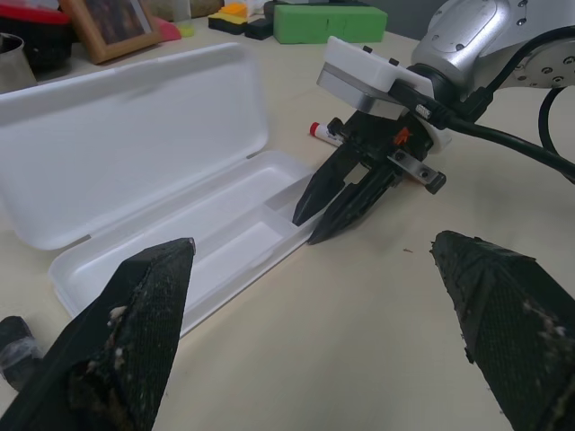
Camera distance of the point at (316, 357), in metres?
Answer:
It's about 0.208 m away.
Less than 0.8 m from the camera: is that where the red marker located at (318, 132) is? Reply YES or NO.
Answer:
YES
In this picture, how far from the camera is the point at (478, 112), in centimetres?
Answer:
I'd estimate 23.1 cm.
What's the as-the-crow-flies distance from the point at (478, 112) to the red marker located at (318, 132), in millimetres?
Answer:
Roughly 199 mm in a straight line.
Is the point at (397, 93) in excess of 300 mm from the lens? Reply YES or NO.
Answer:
NO
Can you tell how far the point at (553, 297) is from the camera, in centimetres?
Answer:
Roughly 6.4 cm from the viewpoint.
